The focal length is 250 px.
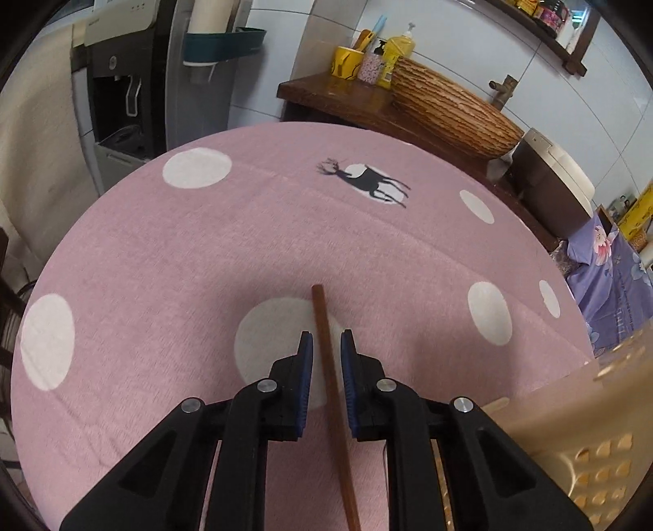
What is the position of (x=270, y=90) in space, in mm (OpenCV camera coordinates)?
(-141, -457, 488)

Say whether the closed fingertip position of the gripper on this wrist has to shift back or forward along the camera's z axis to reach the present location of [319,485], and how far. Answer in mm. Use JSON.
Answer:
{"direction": "back", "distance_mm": 32}

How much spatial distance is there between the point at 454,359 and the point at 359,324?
8.3 cm

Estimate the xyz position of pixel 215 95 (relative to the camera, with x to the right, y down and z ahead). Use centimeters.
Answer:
(-27.5, -43.8, 45.4)

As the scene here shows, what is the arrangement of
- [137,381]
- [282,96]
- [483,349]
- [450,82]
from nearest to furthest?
[137,381] < [483,349] < [450,82] < [282,96]

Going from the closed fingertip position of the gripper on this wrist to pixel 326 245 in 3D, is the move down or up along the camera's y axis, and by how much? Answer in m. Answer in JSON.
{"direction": "up", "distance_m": 0.057}

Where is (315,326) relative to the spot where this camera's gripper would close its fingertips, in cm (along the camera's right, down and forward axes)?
(-0.7, -0.3, 2.1)

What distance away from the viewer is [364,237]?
207 millimetres

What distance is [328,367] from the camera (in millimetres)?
139

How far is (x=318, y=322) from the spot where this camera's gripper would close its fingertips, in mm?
24

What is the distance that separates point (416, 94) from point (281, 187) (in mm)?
436

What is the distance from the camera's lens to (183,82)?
328 millimetres

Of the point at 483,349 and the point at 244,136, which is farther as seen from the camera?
the point at 244,136

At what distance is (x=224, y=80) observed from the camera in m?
0.44

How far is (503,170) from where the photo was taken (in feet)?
1.77

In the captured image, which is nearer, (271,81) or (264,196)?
(264,196)

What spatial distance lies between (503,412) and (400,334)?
12.6 centimetres

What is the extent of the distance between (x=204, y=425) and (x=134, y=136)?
0.72m

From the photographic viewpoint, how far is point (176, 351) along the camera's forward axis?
11.7 centimetres

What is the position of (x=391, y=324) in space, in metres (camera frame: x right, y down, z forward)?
(0.044, 0.035, 0.168)

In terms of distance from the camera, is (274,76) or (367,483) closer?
(367,483)

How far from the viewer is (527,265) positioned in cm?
29.0

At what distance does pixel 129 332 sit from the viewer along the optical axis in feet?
0.36

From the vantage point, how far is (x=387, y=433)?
0.203 feet

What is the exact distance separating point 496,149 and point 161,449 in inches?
26.55

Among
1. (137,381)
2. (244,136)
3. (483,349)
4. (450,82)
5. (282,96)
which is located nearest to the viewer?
(137,381)

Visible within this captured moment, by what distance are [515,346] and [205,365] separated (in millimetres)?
268
